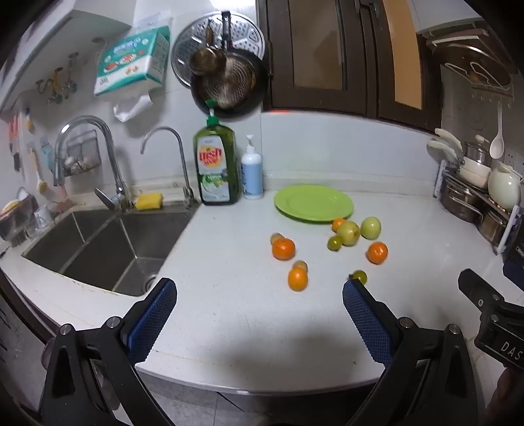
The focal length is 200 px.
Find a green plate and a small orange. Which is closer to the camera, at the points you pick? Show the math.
Green plate: pixel (315, 203), depth ≈ 54.9 cm
Small orange: pixel (297, 277), depth ≈ 29.0 cm
Compare the depths: 29.0 < 54.9
Closer to the camera: small orange
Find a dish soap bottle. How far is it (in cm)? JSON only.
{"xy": [213, 142], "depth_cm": 47.2}
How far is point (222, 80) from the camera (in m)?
0.452
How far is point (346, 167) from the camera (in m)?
0.613
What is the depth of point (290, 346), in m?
0.219
